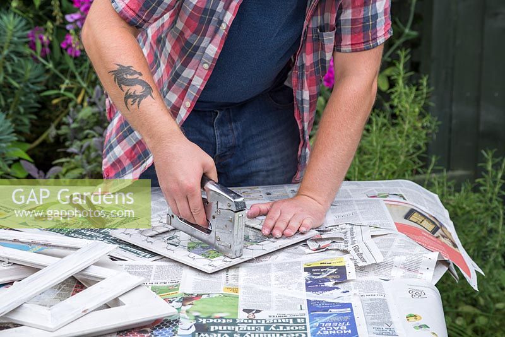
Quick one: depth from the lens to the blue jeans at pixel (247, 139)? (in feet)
6.7 feet
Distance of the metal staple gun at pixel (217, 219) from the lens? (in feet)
5.2 feet
